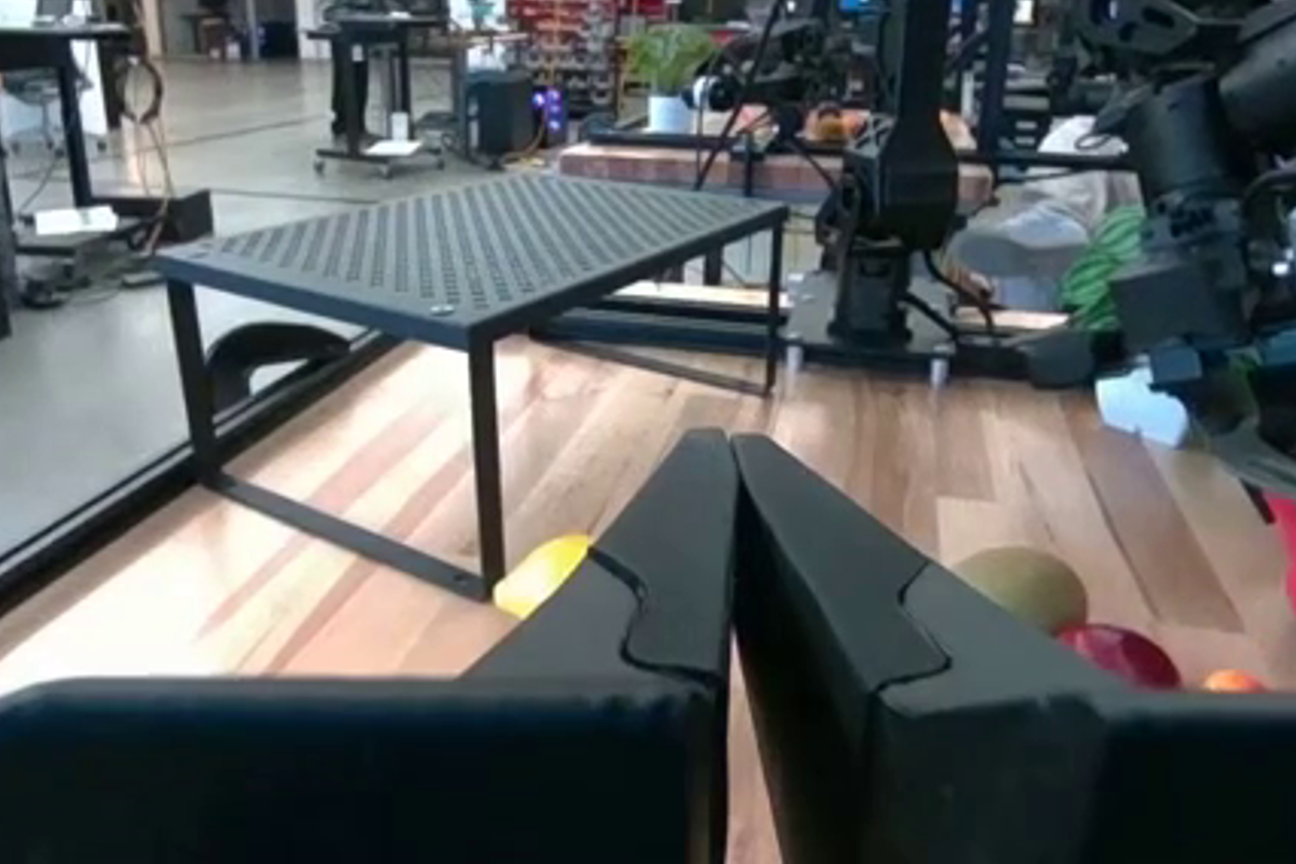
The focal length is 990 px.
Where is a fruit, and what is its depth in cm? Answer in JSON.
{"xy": [1023, 579], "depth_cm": 39.9}
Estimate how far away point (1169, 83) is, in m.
0.47
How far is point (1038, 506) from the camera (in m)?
0.56
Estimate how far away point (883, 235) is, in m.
0.74
